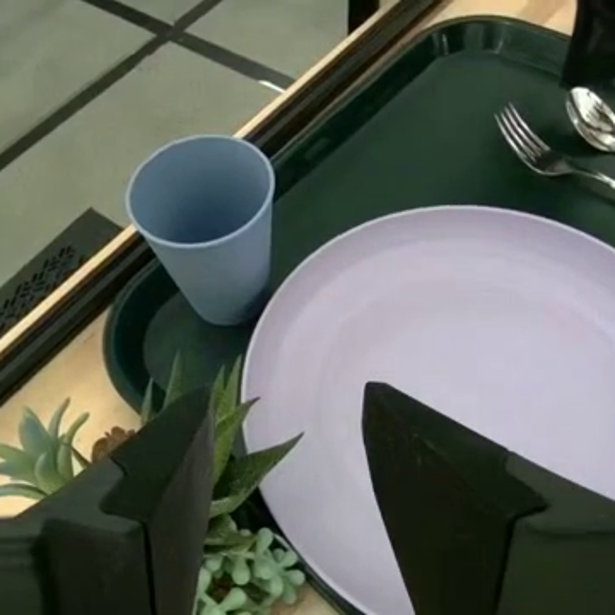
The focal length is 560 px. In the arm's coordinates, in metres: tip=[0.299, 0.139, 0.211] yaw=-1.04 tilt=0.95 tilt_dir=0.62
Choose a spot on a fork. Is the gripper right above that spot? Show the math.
Fork: pixel (547, 161)
Spot straight below the gripper: (308, 573)
Error right in the picture ≈ 0.198 m
Error up in the picture ≈ 0.280 m
Picture right, in the arm's axes = (cos(yaw), sin(yaw)) = (cos(-1.04), sin(-1.04)) = (0.506, -0.862)
Picture up, in the arm's axes = (-sin(yaw), cos(yaw)) = (0.862, 0.506)
Move = error right · picture right + error up · picture up = 0.198 · (0.506, -0.862) + 0.280 · (0.862, 0.506) = (0.342, -0.029) m
Goal = tip + move = (0.299, 0.139) + (0.342, -0.029) = (0.641, 0.110) m
Length of the move = √(0.342² + (-0.029)²) = 0.343 m
Lined up (within 0.02 m)? 0.343 ≥ 0.02, so no
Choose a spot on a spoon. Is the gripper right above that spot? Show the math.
Spoon: pixel (593, 118)
Spot straight below the gripper: (308, 573)
Error right in the picture ≈ 0.244 m
Error up in the picture ≈ 0.318 m
Picture right, in the arm's axes = (cos(yaw), sin(yaw)) = (cos(-1.04), sin(-1.04)) = (0.506, -0.862)
Picture up, in the arm's axes = (-sin(yaw), cos(yaw)) = (0.862, 0.506)
Move = error right · picture right + error up · picture up = 0.244 · (0.506, -0.862) + 0.318 · (0.862, 0.506) = (0.398, -0.049) m
Goal = tip + move = (0.299, 0.139) + (0.398, -0.049) = (0.697, 0.090) m
Length of the move = √(0.398² + (-0.049)²) = 0.401 m
Lined up (within 0.02 m)? 0.401 ≥ 0.02, so no
